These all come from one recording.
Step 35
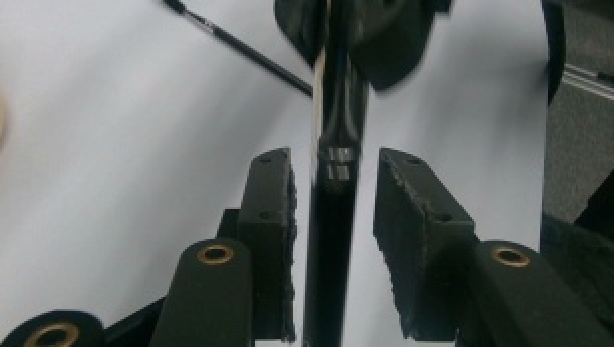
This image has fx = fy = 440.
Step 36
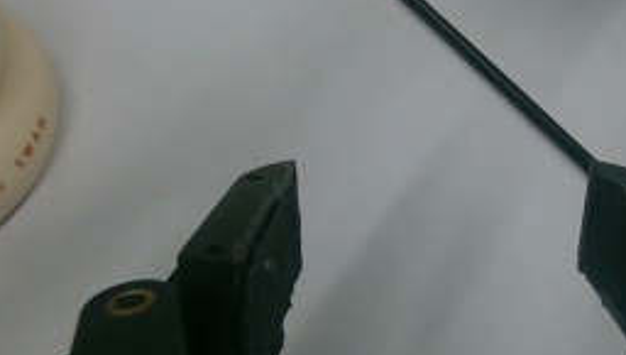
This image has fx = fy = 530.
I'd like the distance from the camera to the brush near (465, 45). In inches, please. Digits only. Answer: 8.0
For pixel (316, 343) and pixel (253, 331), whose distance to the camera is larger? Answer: pixel (316, 343)
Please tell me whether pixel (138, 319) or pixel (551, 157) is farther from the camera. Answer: pixel (551, 157)
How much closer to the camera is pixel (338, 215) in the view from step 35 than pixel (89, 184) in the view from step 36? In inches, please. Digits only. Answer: 3.9
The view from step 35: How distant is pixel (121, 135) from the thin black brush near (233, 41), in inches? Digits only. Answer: 3.9
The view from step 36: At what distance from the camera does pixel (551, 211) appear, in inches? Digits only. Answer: 7.1
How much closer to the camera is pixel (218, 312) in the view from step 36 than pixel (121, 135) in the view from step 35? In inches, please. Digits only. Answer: 6.6
